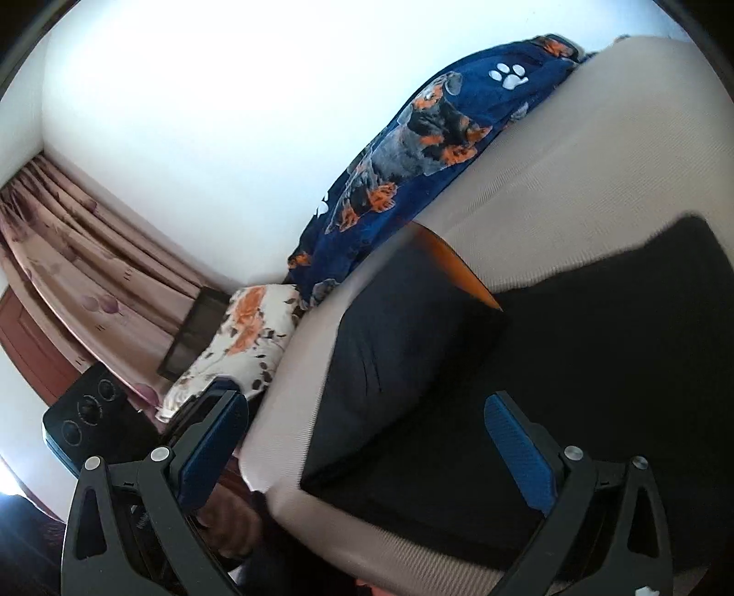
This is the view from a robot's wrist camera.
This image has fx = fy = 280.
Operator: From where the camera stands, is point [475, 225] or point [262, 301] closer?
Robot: point [475, 225]
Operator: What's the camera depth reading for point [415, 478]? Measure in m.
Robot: approximately 0.16 metres
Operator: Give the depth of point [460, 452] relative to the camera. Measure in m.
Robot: approximately 0.15 metres
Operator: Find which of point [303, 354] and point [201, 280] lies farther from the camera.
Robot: point [201, 280]
